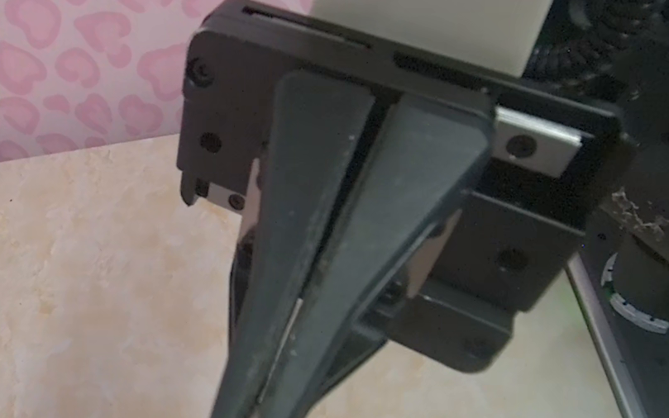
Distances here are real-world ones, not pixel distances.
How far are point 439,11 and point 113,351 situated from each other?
1.431 feet

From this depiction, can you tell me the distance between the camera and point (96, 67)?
67.1cm

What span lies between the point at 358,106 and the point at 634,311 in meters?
0.396

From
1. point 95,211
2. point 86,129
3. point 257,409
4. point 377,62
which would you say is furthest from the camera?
point 86,129

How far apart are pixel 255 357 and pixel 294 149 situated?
42 millimetres

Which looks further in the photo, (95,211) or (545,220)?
(95,211)

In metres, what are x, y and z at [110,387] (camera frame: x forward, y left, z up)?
(0.458, 0.195, -0.149)

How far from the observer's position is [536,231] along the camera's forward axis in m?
0.151

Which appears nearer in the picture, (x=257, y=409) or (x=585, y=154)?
(x=257, y=409)

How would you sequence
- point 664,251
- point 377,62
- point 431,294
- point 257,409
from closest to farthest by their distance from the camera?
point 257,409, point 377,62, point 431,294, point 664,251

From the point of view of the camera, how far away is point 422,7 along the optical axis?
0.479ft

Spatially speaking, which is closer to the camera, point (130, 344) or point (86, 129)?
point (130, 344)

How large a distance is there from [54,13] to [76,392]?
42.8 centimetres

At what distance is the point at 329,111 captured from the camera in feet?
0.413

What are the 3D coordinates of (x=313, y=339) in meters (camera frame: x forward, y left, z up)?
(0.100, 0.004, -0.021)

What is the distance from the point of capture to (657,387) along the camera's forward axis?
44.4 centimetres

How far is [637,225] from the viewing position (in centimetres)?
39.9

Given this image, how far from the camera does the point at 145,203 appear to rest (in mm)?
602

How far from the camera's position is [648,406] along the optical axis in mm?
437

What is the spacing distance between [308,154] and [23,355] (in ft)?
1.595

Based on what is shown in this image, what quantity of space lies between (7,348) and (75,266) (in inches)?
4.20

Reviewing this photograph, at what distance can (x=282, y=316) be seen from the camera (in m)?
0.101

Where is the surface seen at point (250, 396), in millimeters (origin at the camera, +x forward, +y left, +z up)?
(93, 14, -30)
